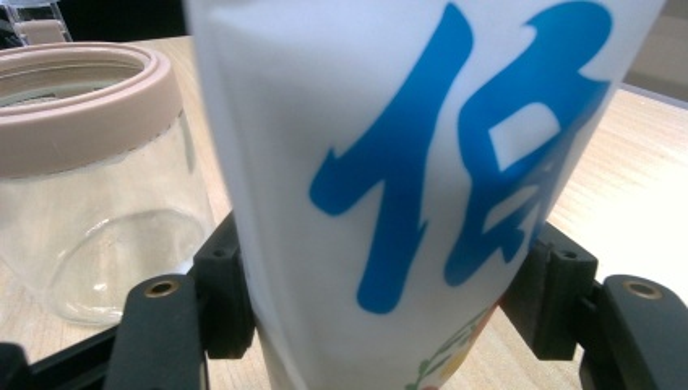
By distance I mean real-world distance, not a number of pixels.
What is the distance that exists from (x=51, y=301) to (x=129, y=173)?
0.07 m

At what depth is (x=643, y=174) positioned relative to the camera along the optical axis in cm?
26.1

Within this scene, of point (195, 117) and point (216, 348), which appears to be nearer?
point (216, 348)

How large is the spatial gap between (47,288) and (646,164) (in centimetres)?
38.1

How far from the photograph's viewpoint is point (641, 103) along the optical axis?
37.9 centimetres

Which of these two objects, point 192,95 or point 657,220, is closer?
point 657,220

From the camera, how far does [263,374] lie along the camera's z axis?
5.23 inches

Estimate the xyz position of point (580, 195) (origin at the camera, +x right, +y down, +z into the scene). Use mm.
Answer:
(159, 1, 235)

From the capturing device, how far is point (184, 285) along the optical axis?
65 millimetres

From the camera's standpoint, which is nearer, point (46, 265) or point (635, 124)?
point (46, 265)

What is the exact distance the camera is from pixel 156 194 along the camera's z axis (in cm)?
12.9

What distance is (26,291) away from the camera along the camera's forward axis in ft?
0.52

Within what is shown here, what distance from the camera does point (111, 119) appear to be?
0.10 metres

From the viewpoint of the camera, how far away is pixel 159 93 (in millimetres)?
118

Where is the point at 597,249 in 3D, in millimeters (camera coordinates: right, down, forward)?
(141, 30, 194)

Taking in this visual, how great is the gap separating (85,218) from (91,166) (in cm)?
2.2

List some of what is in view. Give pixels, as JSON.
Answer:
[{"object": "white pouch", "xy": [406, 163]}]
